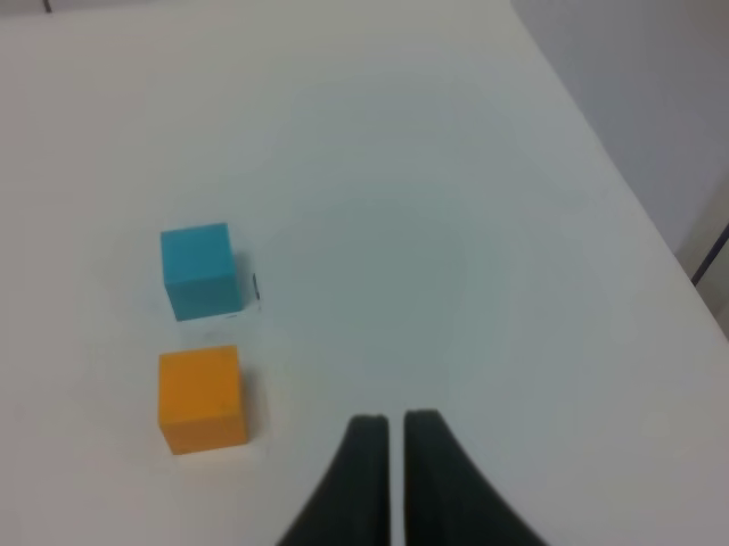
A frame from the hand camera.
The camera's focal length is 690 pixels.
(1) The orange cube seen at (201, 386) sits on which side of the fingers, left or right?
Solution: left
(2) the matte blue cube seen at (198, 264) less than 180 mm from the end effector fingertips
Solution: no
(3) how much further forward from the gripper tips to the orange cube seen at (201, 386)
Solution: 212 mm
